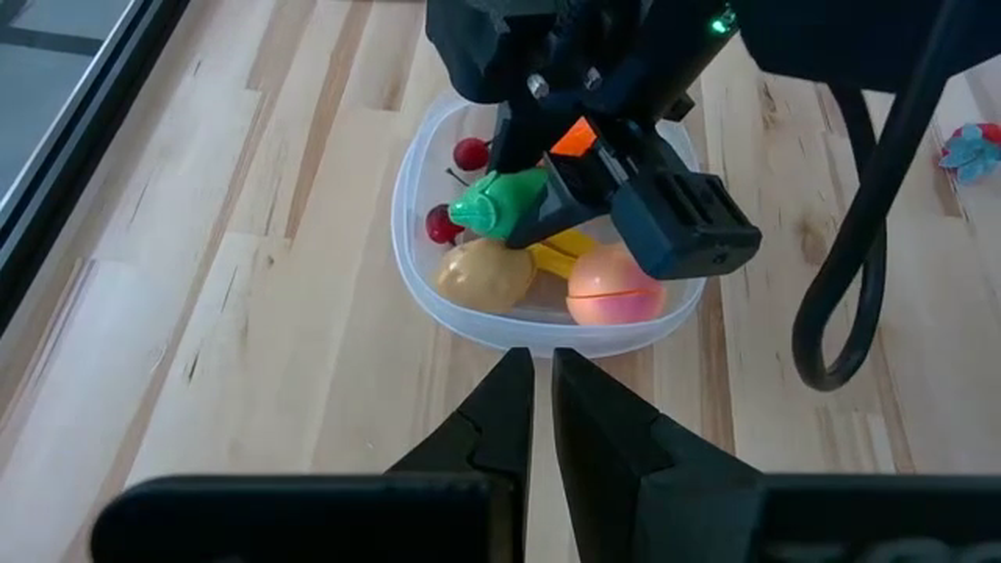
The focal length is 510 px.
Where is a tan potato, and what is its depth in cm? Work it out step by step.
Pixel: (480, 274)
Opposite edges: (442, 261), (528, 289)
Span in pixels = √((528 − 442)² + (289 − 261)²) = 90 px
Real span ≈ 4.9 cm
Depth = focal length × real span ÷ span in pixels = 510 × 4.9 ÷ 90 = 27.8 cm
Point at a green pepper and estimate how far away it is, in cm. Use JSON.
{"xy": [499, 204], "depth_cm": 25.2}
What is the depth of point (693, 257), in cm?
19.1
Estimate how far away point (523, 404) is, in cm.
7.7
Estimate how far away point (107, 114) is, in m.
0.336
